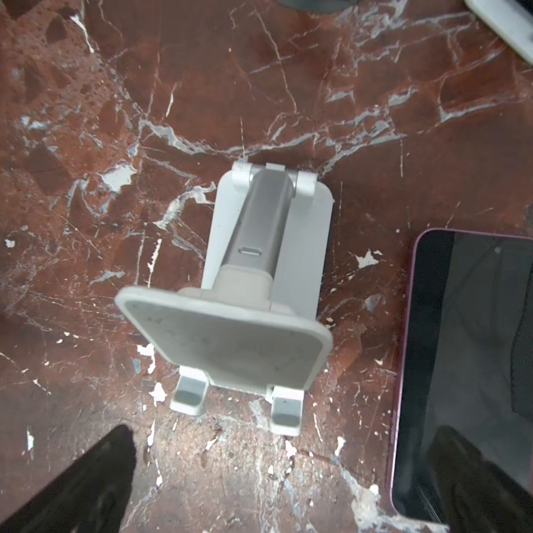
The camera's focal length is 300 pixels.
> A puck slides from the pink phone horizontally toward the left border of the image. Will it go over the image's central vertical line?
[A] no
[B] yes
[B] yes
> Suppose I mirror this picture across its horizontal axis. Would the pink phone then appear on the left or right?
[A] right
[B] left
[A] right
